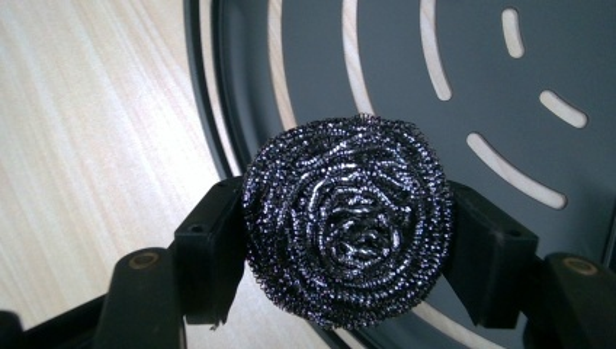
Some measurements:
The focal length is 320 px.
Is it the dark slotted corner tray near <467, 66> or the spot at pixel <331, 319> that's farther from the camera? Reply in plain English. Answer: Comparing how far the dark slotted corner tray near <467, 66> and the spot at pixel <331, 319> are from the camera, the farther is the dark slotted corner tray near <467, 66>.
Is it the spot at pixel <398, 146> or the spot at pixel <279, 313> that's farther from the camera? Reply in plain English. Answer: Comparing how far the spot at pixel <398, 146> and the spot at pixel <279, 313> are from the camera, the farther is the spot at pixel <279, 313>.
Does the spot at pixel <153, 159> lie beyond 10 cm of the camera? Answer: yes
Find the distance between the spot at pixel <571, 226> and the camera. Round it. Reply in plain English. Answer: The estimated depth of the spot at pixel <571, 226> from the camera is 15 cm.
